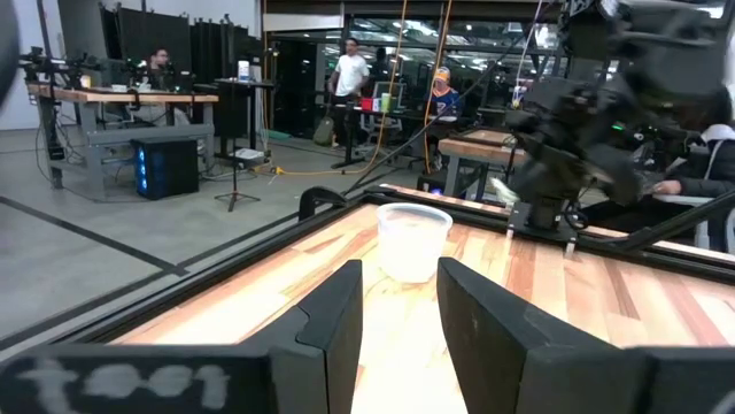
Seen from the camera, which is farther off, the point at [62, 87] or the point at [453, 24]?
point at [453, 24]
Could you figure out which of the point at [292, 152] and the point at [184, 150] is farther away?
point at [292, 152]
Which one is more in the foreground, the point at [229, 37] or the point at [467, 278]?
point at [467, 278]
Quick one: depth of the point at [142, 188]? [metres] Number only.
3.0
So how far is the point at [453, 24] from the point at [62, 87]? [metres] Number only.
3.8
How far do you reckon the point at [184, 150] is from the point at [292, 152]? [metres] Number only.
2.0
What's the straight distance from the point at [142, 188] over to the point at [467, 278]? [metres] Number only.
3.4
